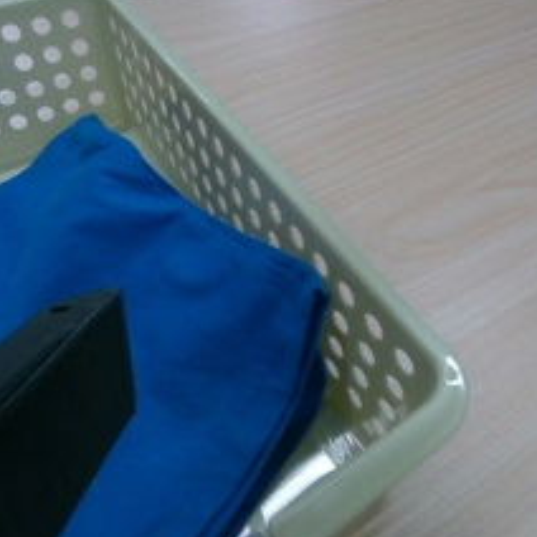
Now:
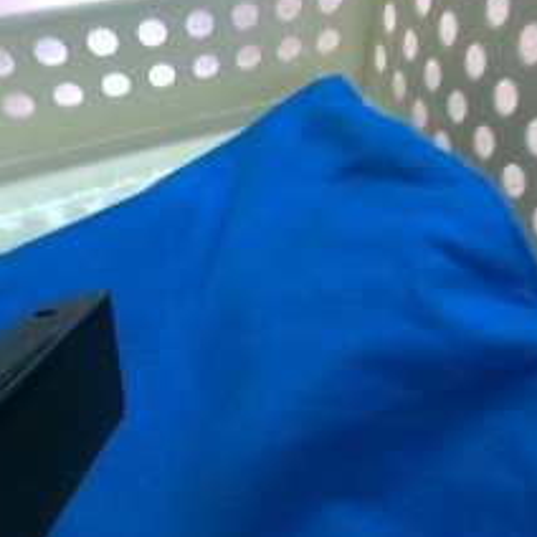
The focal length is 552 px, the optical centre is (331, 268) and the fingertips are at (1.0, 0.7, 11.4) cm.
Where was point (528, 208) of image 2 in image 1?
[199, 178]
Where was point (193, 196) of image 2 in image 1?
[11, 191]
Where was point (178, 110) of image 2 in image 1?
[8, 151]
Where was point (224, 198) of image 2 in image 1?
[29, 194]
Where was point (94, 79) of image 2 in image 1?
out of view
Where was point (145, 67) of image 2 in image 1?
out of view
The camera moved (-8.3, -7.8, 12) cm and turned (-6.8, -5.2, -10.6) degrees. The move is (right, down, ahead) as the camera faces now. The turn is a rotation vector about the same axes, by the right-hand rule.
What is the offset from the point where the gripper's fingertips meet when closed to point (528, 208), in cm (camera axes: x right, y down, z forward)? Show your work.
Same point in image 1: (199, 178)
Lens distortion: small
Corrected for the turn = (199, 178) rotated by (6.8, 5.2, 10.6) degrees = (273, 93)
Shift in x = 273 - 528 = -255 px
Pixels from centre = 273 - 331 = -58 px
Depth = (focal length * move right - pixels from centre * move ahead) / shift = (552 * (-8.3) - (-58) * 12) / (-255) = (-4581.6 - (-696)) / (-255) = -3885.6 / (-255) = 15.2 cm
Right of the camera = (x - centre x) * depth / focal length = (528 - 331) * 15.2 / 552 = 5.4 cm
Down from the camera = (y - centre y) * depth / focal length = (208 - 268) * 15.2 / 552 = -1.7 cm
Offset = (right, down, depth) - fingertips = (5.4, -1.7, 15.2) - (1.0, 0.7, 11.4) = (4.4, -2.4, 3.8) cm
Would the fingertips close on that exact spot? no
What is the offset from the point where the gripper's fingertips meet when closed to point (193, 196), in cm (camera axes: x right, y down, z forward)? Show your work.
Same point in image 1: (11, 191)
Lens distortion: small
Corrected for the turn = (11, 191) rotated by (6.8, 5.2, 10.6) degrees = (91, 75)
Shift in y = 75 - 196 = -121 px
Pixels from centre = 75 - 268 = -193 px
Depth = (focal length * move down - pixels from centre * move ahead) / shift = (552 * (-7.8) - (-193) * 12) / (-121) = (-4305.6 - (-2316)) / (-121) = -1989.6 / (-121) = 16.4 cm
Right of the camera = (x - centre x) * depth / focal length = (193 - 331) * 16.4 / 552 = -4.1 cm
Down from the camera = (y - centre y) * depth / focal length = (196 - 268) * 16.4 / 552 = -2.1 cm
Offset = (right, down, depth) - fingertips = (-4.1, -2.1, 16.4) - (1.0, 0.7, 11.4) = (-5.1, -2.8, 5.0) cm
Would the fingertips close on that exact spot? no
